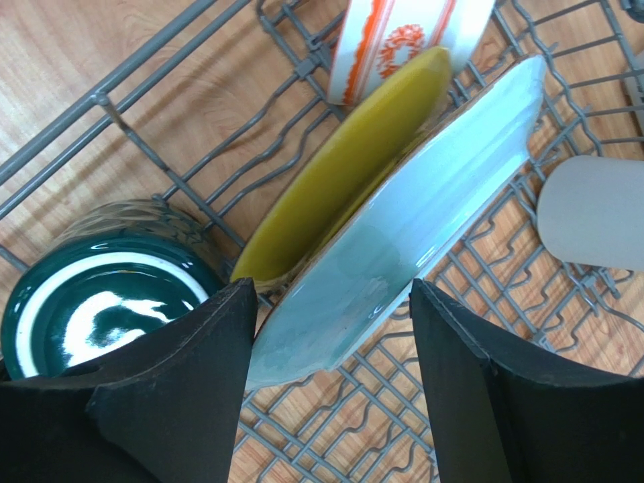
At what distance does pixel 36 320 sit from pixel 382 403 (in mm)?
239

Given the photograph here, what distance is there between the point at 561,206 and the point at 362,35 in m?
0.218

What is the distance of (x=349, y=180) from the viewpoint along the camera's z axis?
0.519 ft

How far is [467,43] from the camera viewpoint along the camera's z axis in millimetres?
196

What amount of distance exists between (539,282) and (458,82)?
18.4 cm

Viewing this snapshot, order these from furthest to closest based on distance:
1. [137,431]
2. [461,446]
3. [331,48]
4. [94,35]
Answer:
[331,48] > [94,35] > [461,446] > [137,431]

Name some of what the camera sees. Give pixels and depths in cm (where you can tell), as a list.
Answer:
- red-and-white bowl (398, 35): 17.9 cm
- dark teal mug (104, 302): 16.1 cm
- tilted pale green plate (417, 202)
- yellow-and-green plate (346, 166): 15.2 cm

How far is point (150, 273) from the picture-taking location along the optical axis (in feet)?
0.528

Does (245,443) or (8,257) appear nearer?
(8,257)

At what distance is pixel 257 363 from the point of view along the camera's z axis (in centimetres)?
14.7

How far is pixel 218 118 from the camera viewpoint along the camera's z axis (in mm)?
256

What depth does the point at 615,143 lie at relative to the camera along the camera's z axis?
1.210ft

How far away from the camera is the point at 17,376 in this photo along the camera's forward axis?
0.156 metres

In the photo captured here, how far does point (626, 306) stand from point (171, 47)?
1.478 feet

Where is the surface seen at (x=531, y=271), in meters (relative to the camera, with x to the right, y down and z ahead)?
(0.177, 0.025, 0.357)

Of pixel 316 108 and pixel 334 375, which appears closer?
pixel 316 108

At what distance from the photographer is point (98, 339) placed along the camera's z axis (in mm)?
164

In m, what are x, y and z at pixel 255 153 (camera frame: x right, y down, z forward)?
(-0.040, -0.054, 0.267)
